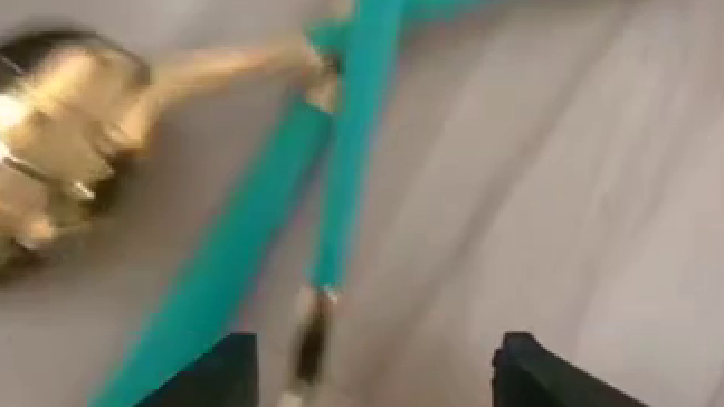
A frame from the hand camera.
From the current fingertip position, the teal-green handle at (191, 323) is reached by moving 2.9 centimetres to the left, 0.2 centimetres up and 1.0 centimetres forward.
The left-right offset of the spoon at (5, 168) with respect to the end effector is 5.8 centimetres to the left.
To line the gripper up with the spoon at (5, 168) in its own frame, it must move 2.6 centimetres up.
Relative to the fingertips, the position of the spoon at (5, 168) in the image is higher.
